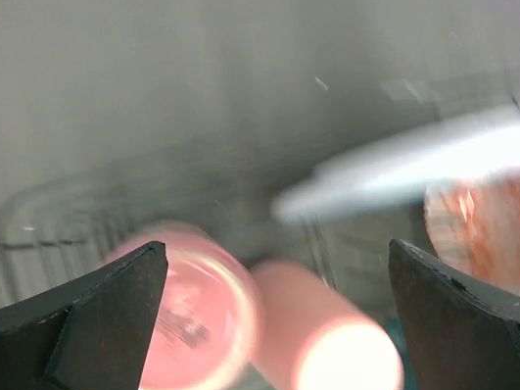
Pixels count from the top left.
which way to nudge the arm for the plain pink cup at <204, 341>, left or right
The answer is left.
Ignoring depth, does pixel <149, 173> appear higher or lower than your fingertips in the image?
Pixel <149, 173> is higher in the image.
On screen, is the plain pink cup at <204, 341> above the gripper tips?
No.
